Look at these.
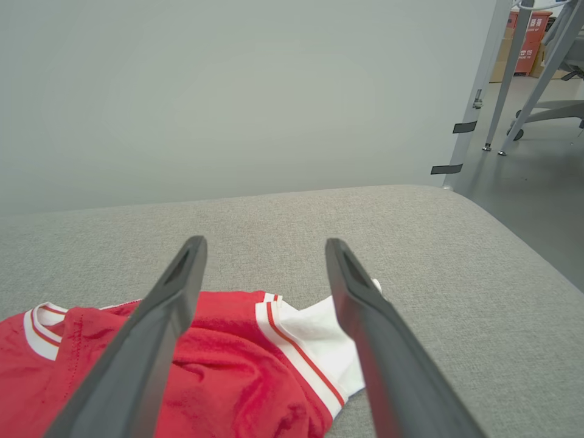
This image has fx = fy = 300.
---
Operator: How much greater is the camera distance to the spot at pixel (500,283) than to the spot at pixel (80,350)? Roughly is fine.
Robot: 10cm
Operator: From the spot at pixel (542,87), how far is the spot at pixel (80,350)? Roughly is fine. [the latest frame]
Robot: 181cm
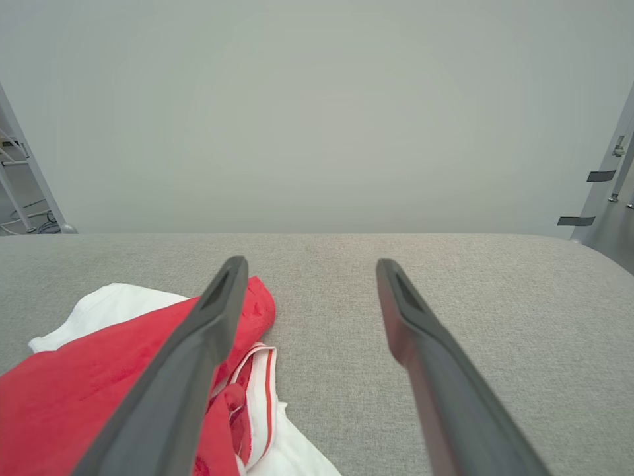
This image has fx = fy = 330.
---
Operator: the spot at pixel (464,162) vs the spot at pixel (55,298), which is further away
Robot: The spot at pixel (464,162)
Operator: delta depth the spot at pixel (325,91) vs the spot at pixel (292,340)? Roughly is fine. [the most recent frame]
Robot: 27cm
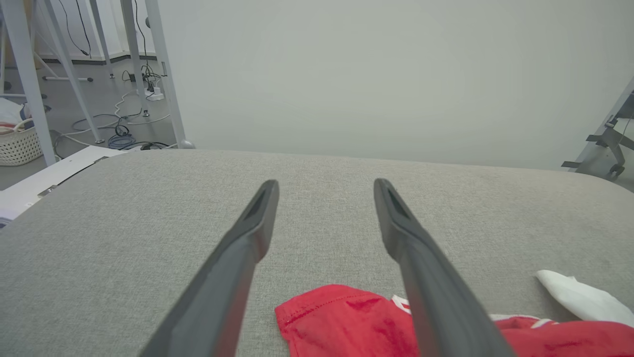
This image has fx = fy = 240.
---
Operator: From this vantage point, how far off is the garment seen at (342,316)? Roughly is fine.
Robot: 18cm
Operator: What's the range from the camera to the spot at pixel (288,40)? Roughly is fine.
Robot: 54cm
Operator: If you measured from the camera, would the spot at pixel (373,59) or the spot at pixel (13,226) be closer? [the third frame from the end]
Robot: The spot at pixel (13,226)
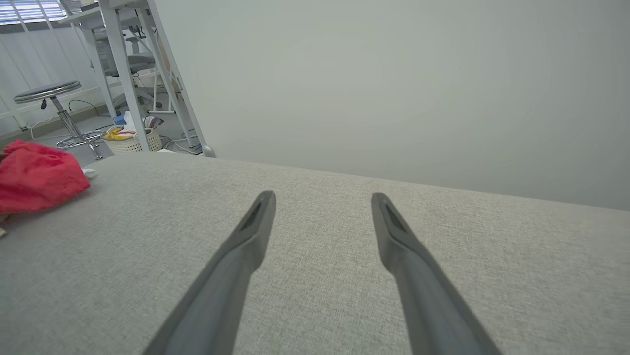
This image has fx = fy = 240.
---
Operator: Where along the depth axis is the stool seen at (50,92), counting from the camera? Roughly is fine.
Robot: 124cm
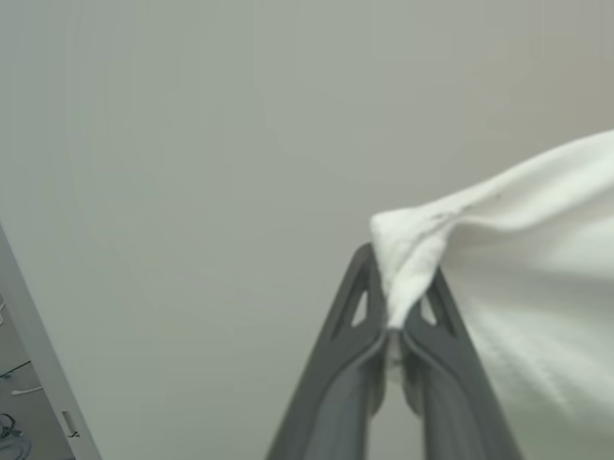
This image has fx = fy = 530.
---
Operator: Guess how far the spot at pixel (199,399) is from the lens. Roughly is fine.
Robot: 50cm
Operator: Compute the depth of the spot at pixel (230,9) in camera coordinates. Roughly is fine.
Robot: 36cm
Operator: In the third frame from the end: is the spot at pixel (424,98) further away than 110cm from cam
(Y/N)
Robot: N
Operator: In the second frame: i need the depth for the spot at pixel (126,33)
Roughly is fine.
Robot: 54cm
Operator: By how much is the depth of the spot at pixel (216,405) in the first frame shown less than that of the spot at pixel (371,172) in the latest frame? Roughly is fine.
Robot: 21cm
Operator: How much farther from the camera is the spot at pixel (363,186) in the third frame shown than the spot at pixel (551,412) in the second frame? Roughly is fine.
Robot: 12cm
